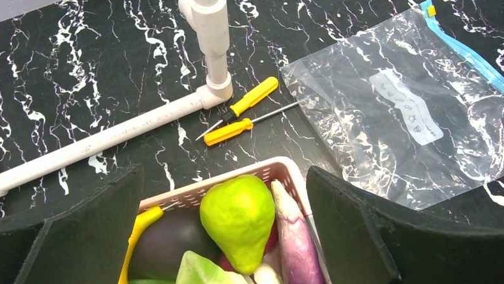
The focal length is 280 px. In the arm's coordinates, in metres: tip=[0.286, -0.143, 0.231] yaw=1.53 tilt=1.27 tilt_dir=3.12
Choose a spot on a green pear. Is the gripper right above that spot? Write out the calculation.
Green pear: pixel (237, 203)
Where the gripper would land: (233, 203)
Offset right in the picture ≈ 0.004 m
Offset up in the picture ≈ 0.000 m
Picture right, in the arm's axes = (cos(yaw), sin(yaw)) = (cos(1.53), sin(1.53)) = (0.041, 0.999)
Picture up, in the arm's axes = (-sin(yaw), cos(yaw)) = (-0.999, 0.041)
Move = offset right × picture right + offset up × picture up = 0.004 × (0.041, 0.999) + 0.000 × (-0.999, 0.041) = (0.000, 0.004) m
New position = tip + move = (0.286, -0.143) + (0.000, 0.004) = (0.286, -0.139) m
Distance to move = √(0.000² + 0.004²) = 0.004 m
Lined up (within 0.02 m)? 0.004 < 0.02, so yes
